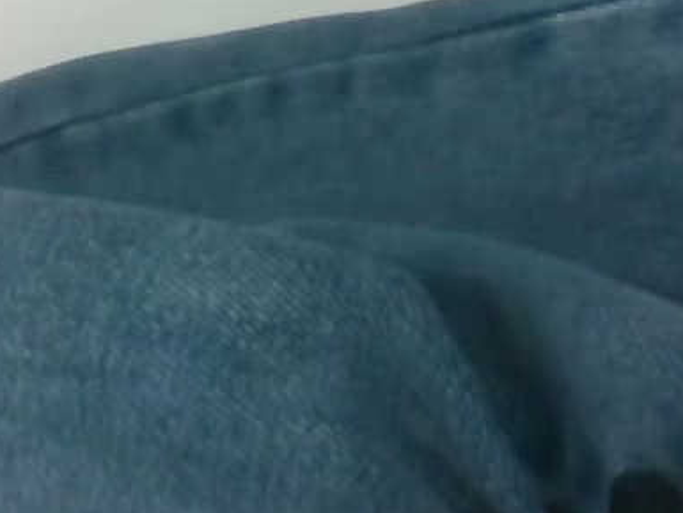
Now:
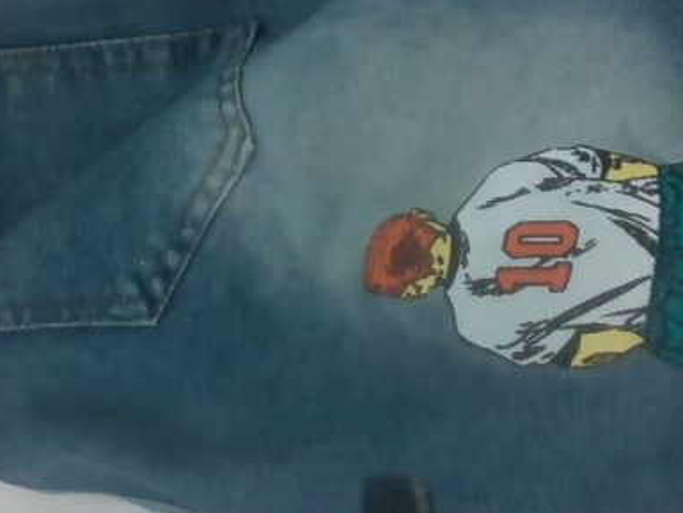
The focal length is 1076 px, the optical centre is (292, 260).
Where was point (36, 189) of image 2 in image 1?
out of view
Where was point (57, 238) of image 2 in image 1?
out of view
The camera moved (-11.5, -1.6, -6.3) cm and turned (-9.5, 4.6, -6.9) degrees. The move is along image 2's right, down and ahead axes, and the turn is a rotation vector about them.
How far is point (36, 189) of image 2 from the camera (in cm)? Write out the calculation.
In image 1: out of view, so can't triangulate
Estimated depth ≈ 36.4 cm
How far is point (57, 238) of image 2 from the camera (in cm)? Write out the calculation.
In image 1: out of view, so can't triangulate
Estimated depth ≈ 32.7 cm
